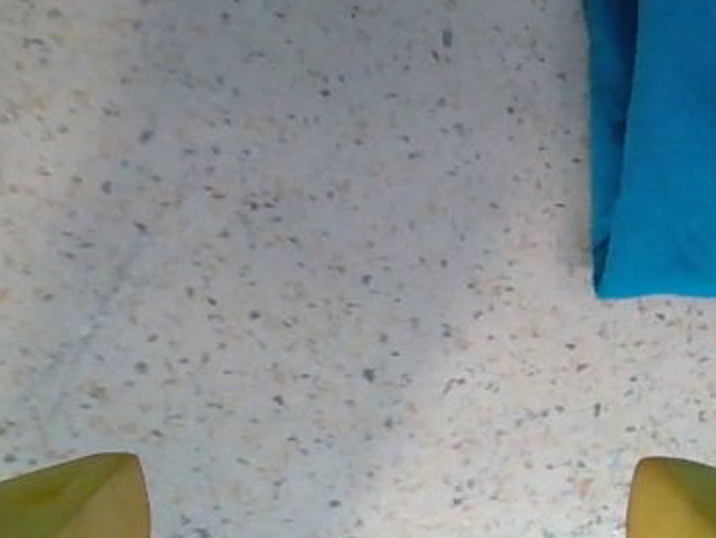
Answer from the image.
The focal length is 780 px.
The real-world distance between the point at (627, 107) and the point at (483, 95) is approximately 4.4 cm.
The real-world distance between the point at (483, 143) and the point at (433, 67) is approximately 2.8 cm.
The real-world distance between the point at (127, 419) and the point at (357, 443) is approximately 6.8 cm.
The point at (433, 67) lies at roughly 23.4 cm from the camera.
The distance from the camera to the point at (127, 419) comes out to 23.2 cm.
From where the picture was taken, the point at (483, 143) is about 23.7 cm away.
